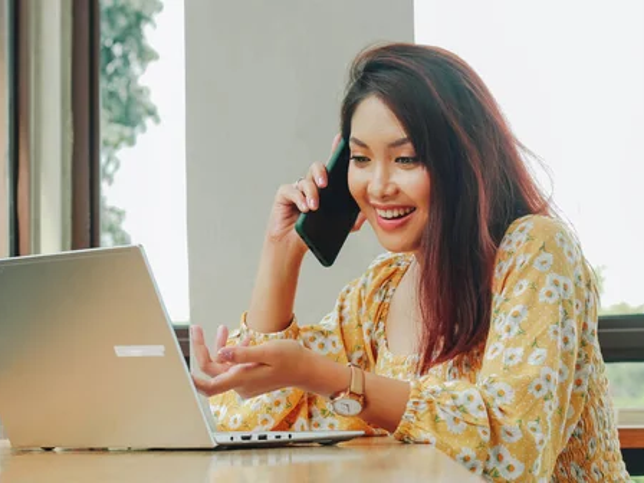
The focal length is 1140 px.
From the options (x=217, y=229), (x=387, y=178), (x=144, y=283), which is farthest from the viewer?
(x=217, y=229)

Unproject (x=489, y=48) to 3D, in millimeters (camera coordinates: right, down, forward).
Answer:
(466, -538, 3179)

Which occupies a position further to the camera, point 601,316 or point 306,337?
point 601,316

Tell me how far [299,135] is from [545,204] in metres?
1.28

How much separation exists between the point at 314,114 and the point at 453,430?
5.50 ft

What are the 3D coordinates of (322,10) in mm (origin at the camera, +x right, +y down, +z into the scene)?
(2, -594, 2940)

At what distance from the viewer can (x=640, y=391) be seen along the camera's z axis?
3.10 meters

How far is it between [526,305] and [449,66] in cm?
44

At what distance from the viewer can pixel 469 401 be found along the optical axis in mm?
1377

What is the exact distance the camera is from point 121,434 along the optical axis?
1260mm

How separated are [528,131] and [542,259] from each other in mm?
1691

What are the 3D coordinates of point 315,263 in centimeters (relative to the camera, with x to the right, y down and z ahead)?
(-2, 6, 288)

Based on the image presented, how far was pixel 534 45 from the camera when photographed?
126 inches

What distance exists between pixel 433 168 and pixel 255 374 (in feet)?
1.76

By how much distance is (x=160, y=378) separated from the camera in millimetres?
1176

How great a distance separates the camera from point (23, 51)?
304 cm

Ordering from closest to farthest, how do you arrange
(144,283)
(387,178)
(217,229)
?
1. (144,283)
2. (387,178)
3. (217,229)

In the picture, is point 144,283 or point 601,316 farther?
point 601,316

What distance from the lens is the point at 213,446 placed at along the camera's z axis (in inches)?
48.0

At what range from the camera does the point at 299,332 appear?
1.90m

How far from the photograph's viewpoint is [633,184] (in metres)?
3.17

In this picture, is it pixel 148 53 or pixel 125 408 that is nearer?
pixel 125 408

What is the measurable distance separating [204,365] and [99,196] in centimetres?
191
